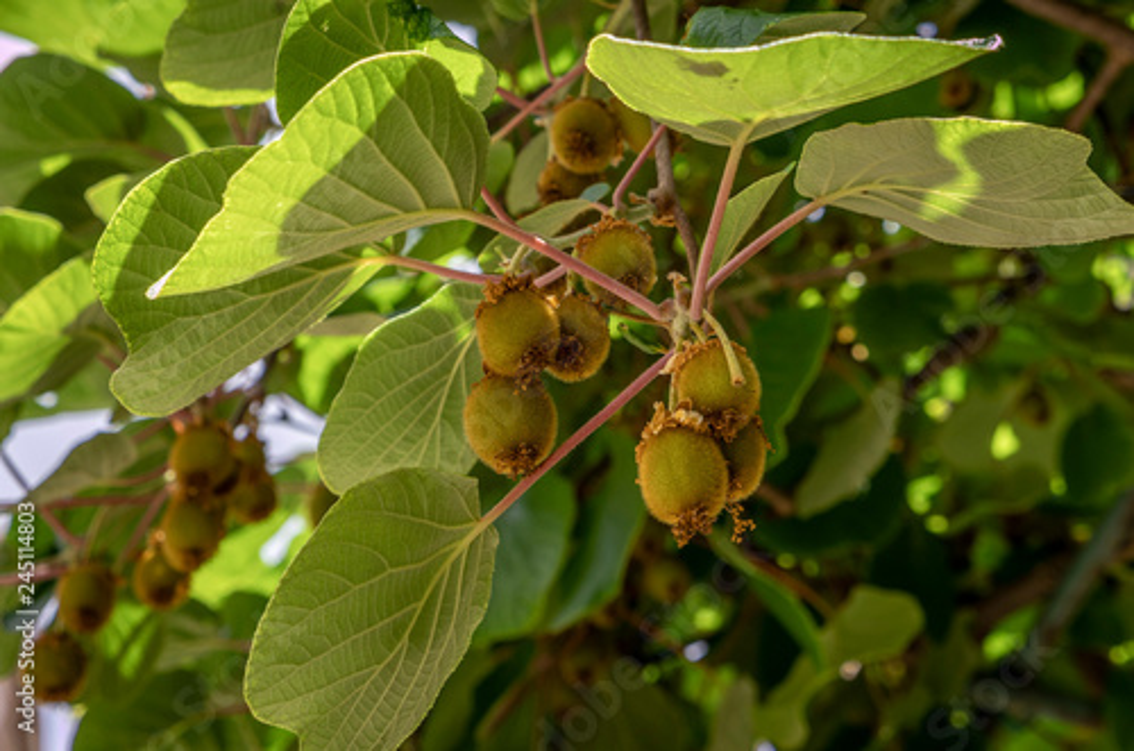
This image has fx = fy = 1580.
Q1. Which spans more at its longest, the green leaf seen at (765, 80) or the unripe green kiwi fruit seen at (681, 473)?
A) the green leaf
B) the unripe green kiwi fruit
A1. A)

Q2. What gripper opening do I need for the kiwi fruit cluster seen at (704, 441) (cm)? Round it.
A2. 4 centimetres

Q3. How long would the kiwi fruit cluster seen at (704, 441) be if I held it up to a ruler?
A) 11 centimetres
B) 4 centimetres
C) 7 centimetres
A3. C)

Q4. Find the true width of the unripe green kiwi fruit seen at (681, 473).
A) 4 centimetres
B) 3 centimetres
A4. B)

